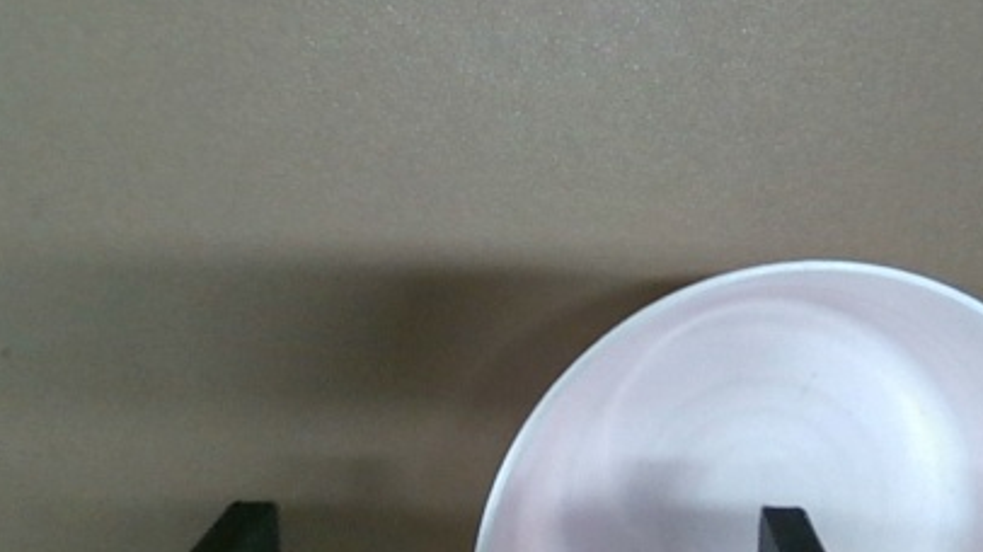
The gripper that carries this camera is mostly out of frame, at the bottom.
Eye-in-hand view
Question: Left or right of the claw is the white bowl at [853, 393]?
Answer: right

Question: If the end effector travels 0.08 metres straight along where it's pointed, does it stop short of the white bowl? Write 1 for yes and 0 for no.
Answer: 0

